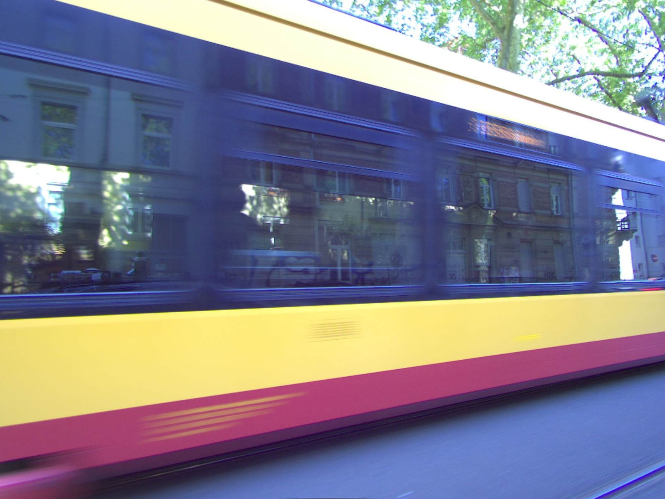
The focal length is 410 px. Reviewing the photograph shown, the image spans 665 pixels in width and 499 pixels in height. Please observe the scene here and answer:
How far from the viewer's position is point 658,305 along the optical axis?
522cm

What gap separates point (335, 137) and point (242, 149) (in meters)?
2.05

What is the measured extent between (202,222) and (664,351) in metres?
6.39

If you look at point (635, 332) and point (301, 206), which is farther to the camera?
point (635, 332)

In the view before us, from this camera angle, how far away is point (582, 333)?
4389 millimetres

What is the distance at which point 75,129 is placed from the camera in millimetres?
3970

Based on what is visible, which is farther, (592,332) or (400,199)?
(592,332)

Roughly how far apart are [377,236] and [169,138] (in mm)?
2565

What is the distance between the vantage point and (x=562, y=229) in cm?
666

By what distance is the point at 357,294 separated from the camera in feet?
9.51

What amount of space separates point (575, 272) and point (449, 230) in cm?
221

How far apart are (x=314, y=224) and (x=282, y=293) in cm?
51

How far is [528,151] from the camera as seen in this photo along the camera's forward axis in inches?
157

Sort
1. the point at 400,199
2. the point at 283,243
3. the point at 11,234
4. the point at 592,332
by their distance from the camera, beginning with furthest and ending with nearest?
the point at 592,332
the point at 400,199
the point at 283,243
the point at 11,234

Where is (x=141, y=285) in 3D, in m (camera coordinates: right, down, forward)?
(-1.08, 0.20, 2.31)

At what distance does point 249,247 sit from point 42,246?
2966 millimetres

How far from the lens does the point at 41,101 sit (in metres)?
2.09

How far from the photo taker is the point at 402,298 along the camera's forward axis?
10.5ft

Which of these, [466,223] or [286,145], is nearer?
[286,145]

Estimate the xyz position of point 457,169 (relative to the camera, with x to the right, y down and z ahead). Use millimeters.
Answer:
(1094, -676, 3588)

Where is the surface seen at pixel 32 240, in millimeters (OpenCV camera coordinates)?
(-1489, -45, 2024)

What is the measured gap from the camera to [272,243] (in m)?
2.73

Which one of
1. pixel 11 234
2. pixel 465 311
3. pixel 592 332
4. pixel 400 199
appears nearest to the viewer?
pixel 11 234
